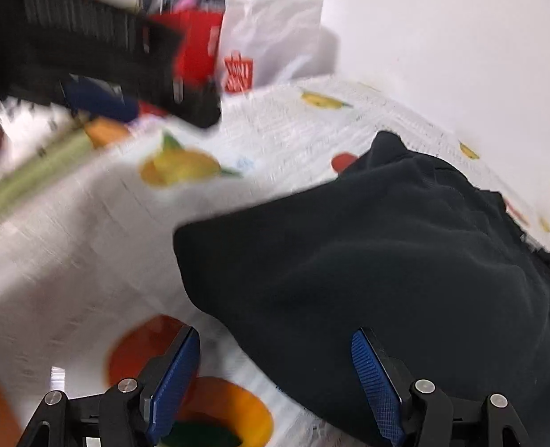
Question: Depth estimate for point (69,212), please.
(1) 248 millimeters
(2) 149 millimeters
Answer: 2

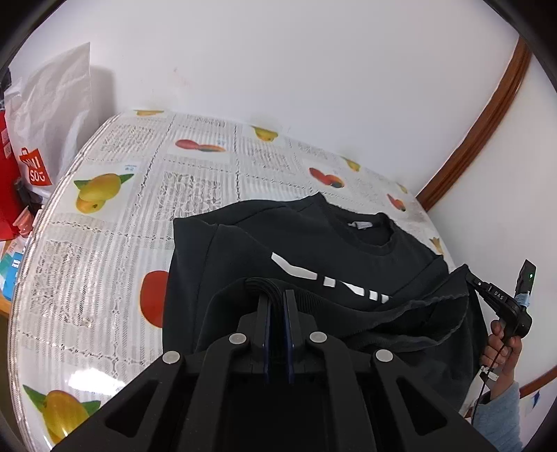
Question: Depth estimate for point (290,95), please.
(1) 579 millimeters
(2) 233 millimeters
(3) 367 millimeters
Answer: 3

